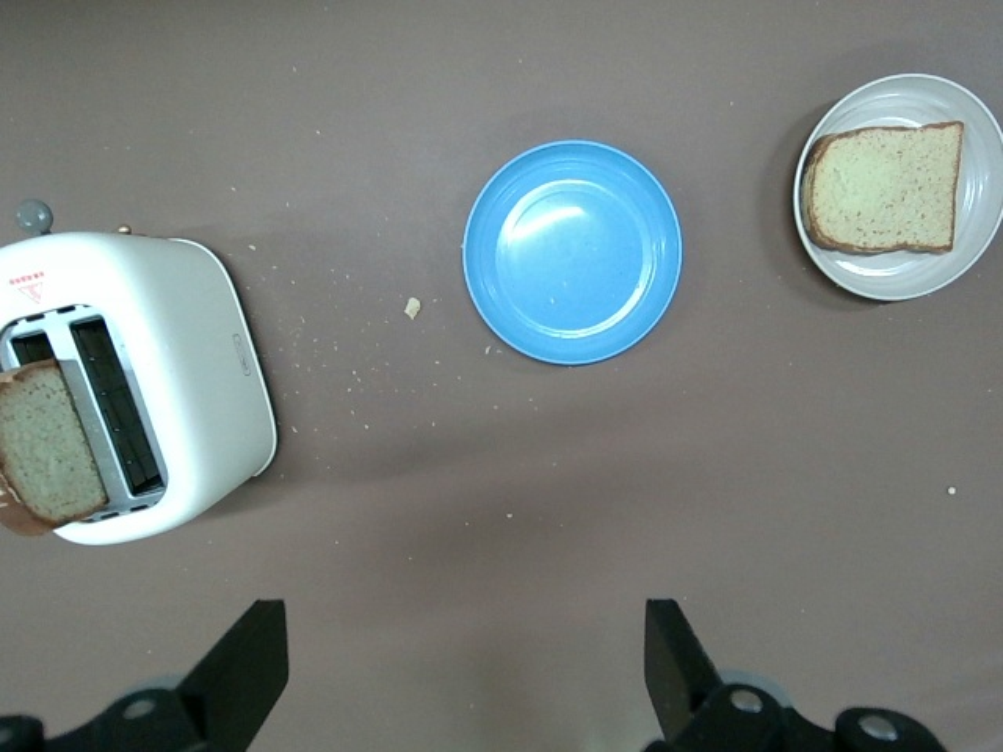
farther item, the slice located at (x=879, y=188) vs the white toaster located at (x=137, y=314): slice
width of the blue plate located at (x=572, y=243) (cm): 19.8
the slice located at (x=879, y=188) width estimate (cm): 13.8
est. distance the blue plate located at (x=572, y=243) to the white toaster located at (x=137, y=314) (cm): 35.7
